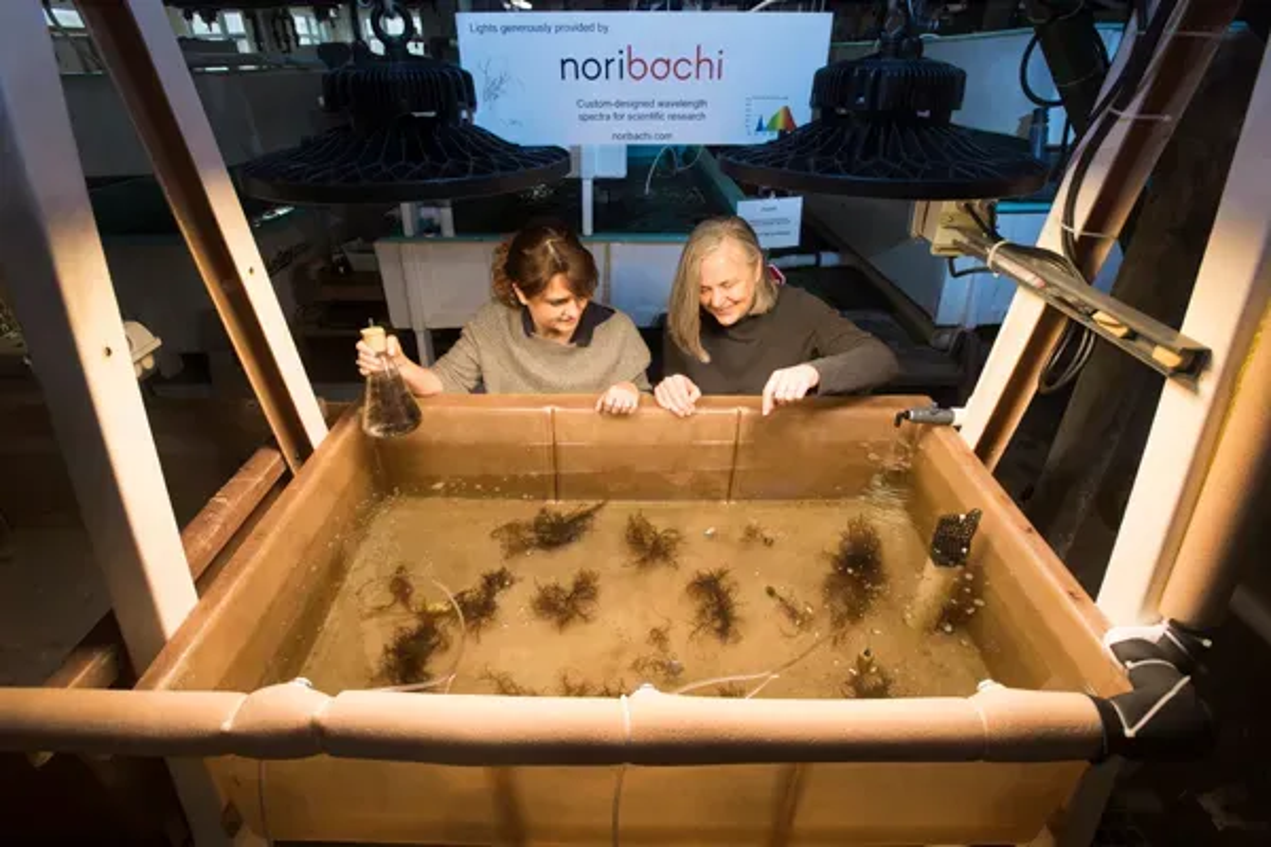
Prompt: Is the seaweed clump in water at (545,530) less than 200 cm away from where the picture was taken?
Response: yep

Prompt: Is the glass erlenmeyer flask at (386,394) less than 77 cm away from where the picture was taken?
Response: nope

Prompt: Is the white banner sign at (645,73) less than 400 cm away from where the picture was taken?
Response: yep

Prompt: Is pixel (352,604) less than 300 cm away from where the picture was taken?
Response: yep

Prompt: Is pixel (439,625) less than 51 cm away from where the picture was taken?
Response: nope

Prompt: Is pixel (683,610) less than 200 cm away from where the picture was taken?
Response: yep

